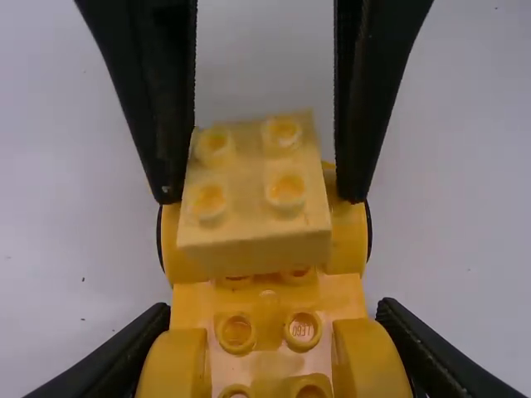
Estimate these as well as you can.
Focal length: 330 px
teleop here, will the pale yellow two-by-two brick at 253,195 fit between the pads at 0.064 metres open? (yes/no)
Yes

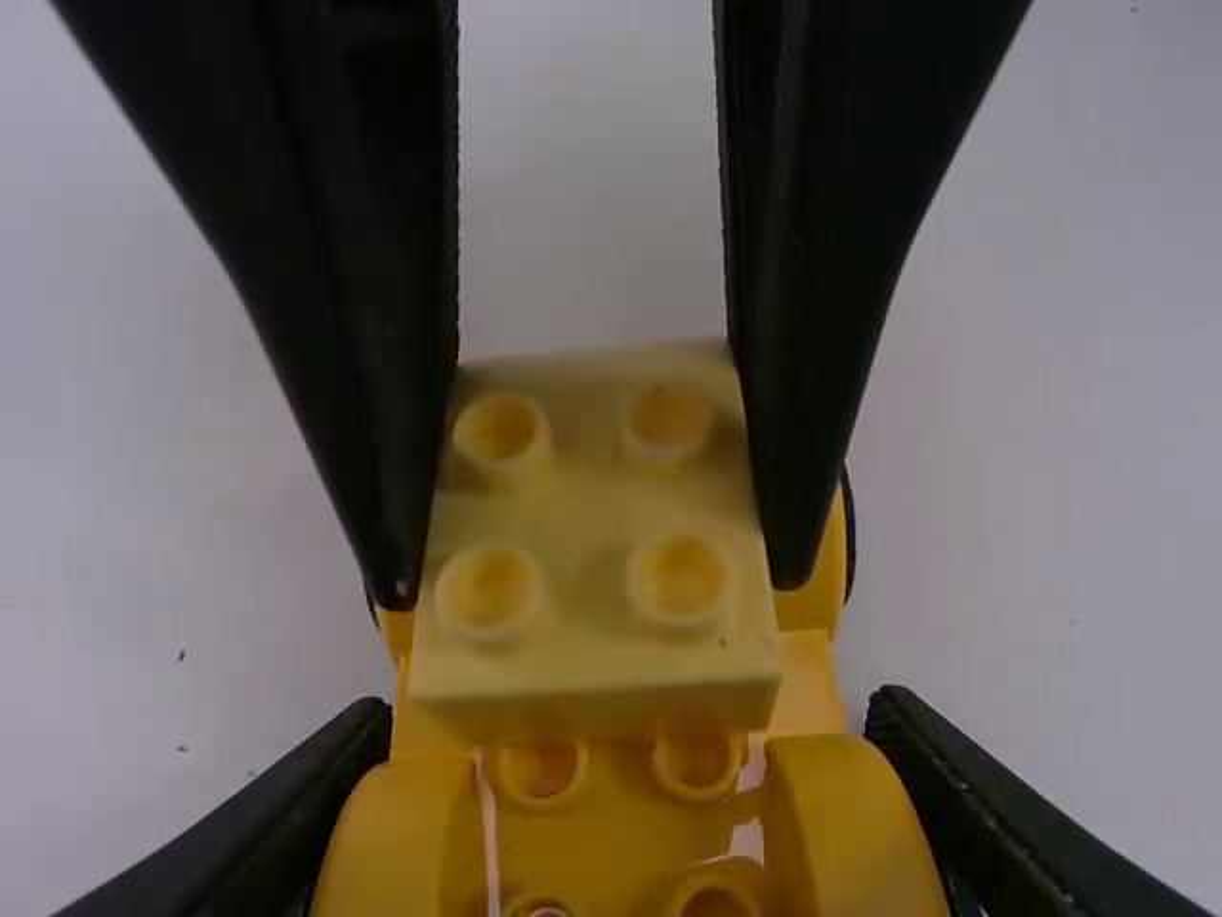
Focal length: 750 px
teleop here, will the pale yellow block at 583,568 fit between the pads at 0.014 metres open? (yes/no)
No

